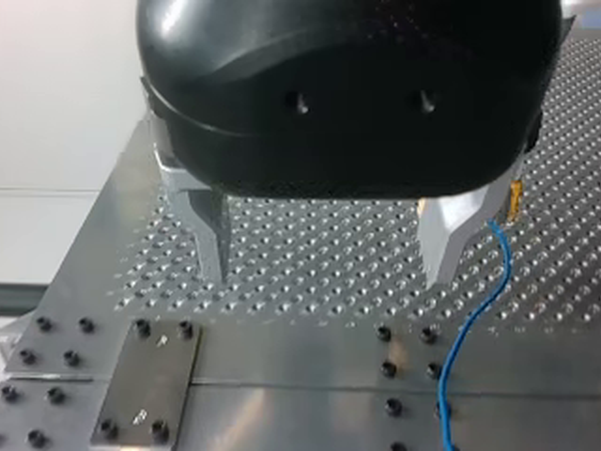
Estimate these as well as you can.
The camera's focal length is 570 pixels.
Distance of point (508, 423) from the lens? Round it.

0.35 m

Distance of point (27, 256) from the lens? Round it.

1.48 m

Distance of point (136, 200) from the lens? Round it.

0.53 m

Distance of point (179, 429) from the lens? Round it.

0.34 m

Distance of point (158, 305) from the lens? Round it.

0.42 m

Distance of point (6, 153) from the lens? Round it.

1.65 m

